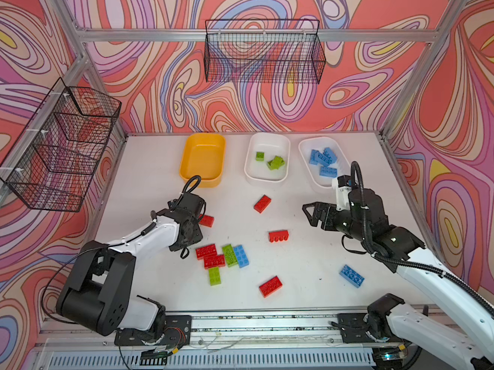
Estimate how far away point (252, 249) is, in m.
0.90
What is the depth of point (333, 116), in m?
1.24
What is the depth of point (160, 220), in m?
0.61
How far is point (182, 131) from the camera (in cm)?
127.8
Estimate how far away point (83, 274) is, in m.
0.45
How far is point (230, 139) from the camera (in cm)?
127.0
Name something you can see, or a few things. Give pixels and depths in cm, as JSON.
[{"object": "blue lego brick", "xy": [315, 157], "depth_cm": 111.4}, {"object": "blue lego brick", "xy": [327, 172], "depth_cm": 108.5}, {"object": "blue lego brick", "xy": [326, 159], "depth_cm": 111.6}, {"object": "small green lego brick", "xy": [278, 162], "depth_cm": 108.9}, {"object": "red lego brick", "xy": [272, 285], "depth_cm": 81.1}, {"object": "blue lego brick cluster", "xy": [240, 252], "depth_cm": 87.5}]
